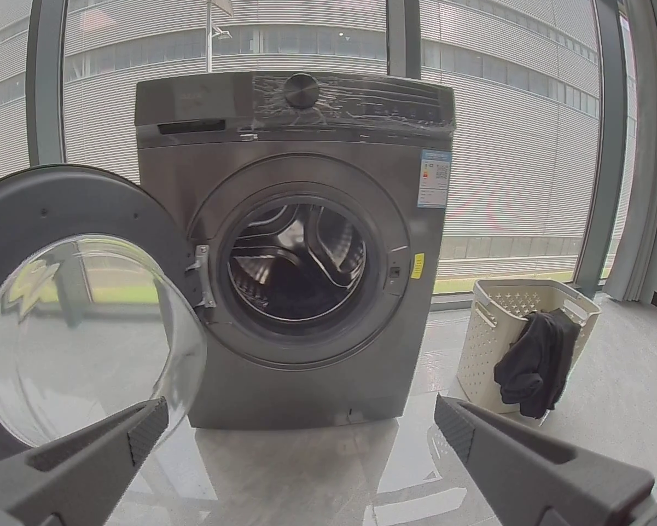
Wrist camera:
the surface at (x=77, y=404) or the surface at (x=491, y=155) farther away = surface at (x=491, y=155)
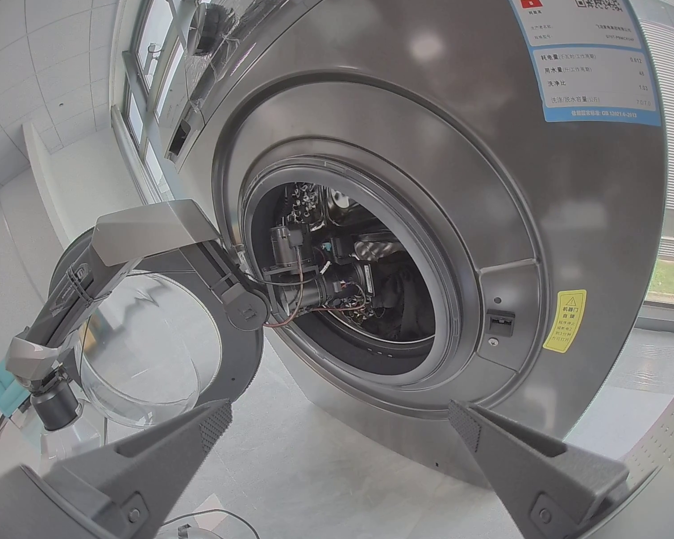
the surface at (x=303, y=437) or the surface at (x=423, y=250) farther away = surface at (x=303, y=437)
